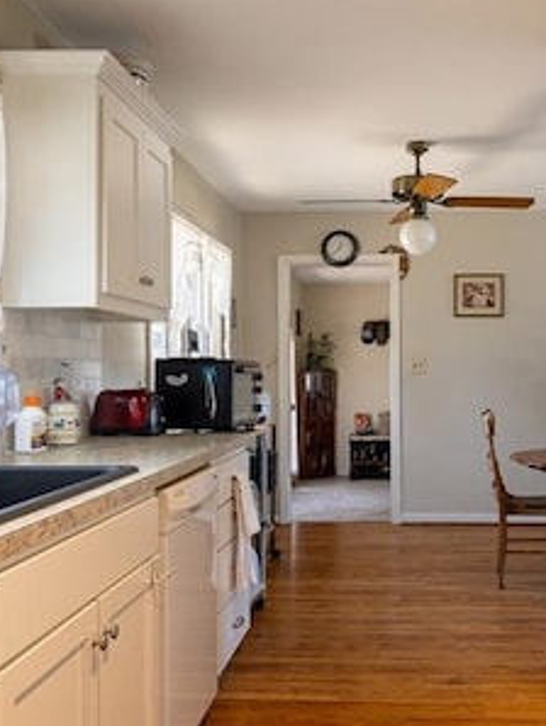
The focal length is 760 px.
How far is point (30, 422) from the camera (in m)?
2.42
